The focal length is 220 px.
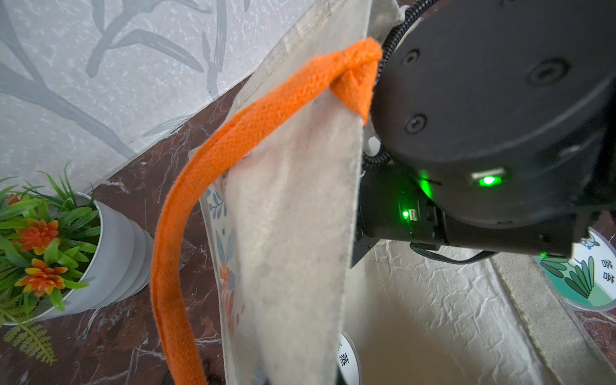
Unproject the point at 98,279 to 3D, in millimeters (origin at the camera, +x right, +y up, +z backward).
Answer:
(-223, -89, -230)

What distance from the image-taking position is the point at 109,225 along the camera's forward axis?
0.806ft

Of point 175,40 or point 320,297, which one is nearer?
point 320,297

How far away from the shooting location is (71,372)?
0.940ft

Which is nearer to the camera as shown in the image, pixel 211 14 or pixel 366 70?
pixel 366 70

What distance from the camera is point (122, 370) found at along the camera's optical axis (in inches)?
11.11

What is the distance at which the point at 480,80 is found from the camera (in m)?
0.06

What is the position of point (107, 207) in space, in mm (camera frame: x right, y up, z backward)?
(-243, -18, -262)

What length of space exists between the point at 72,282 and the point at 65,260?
0.071ft

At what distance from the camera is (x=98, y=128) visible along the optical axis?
1.222ft

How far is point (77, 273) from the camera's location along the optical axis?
8.53 inches

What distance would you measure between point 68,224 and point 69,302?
73mm

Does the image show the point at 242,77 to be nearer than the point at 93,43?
No

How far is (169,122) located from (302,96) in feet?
1.55

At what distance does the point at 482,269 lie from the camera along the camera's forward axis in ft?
0.95

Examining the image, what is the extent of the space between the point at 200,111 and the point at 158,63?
3.81 inches

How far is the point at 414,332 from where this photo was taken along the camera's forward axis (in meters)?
0.27
